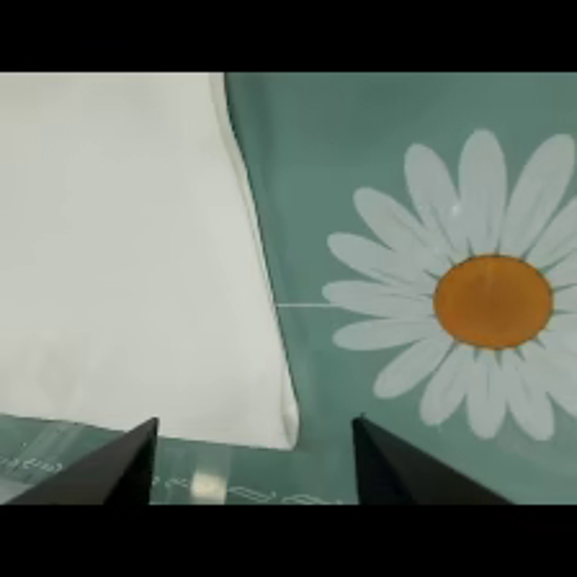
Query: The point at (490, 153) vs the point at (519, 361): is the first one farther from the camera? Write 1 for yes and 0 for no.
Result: 0
